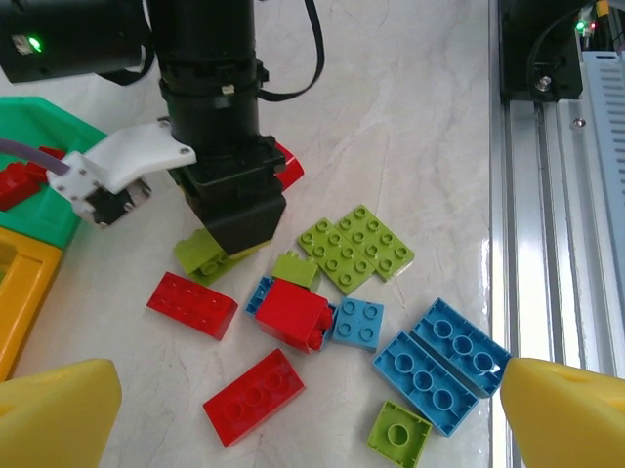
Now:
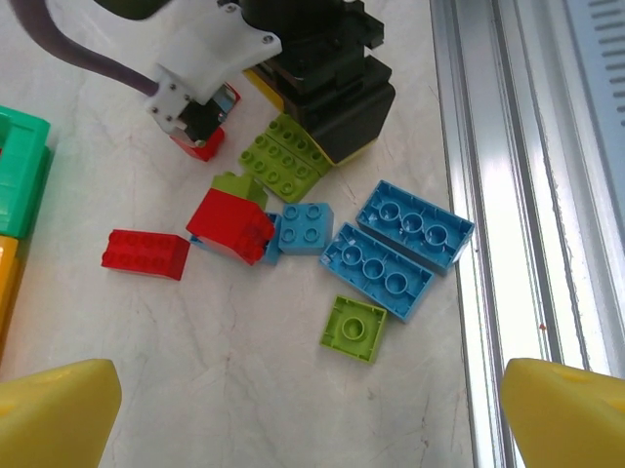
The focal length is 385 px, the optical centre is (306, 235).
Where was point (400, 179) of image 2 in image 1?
[449, 295]
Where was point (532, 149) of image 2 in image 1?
[565, 296]
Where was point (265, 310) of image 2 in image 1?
[305, 393]
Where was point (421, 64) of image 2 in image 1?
[476, 191]
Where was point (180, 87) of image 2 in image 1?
moved
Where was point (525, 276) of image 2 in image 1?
hidden
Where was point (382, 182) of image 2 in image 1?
[439, 300]
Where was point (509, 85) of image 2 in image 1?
[550, 232]
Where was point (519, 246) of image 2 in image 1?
hidden
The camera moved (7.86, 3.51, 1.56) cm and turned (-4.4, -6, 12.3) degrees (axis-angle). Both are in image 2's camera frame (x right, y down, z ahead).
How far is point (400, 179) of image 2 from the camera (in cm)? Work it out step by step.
In image 1: (449, 295)
Lens distortion: small
Corrected for the turn = (449, 295) rotated by (4.4, 6, -12.3) degrees = (502, 230)
Disparity in x = 502 - 400 = 102 px
Pixels from centre = 502 - 306 = 196 px
Depth = (focal length * move right - pixels from centre * move ahead) / disparity = (385 * 7.86 - 196 * 1.56) / 102 = (3026.1 - 305.76) / 102 = 2720.34 / 102 = 26.7 cm
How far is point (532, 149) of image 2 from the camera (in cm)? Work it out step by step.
In image 1: (565, 296)
Lens distortion: small
Corrected for the turn = (565, 296) rotated by (4.4, 6, -12.3) degrees = (631, 205)
Disparity in x = 631 - 532 = 99 px
Pixels from centre = 631 - 306 = 325 px
Depth = (focal length * move right - pixels from centre * move ahead) / disparity = (385 * 7.86 - 325 * 1.56) / 99 = (3026.1 - 507) / 99 = 2519.1 / 99 = 25.4 cm
